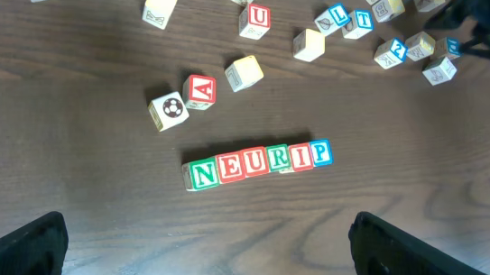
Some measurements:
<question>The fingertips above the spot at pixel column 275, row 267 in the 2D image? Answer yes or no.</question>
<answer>Yes.</answer>
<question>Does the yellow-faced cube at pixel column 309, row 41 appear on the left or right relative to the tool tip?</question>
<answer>Easy: right.</answer>
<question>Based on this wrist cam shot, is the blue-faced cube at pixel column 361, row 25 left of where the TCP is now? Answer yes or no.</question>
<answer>no</answer>
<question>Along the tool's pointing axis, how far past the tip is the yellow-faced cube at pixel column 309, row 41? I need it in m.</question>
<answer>Looks like 0.324m.</answer>
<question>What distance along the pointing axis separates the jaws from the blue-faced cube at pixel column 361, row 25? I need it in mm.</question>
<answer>376mm forward.</answer>
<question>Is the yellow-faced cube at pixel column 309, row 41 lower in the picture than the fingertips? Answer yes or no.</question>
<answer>No.</answer>
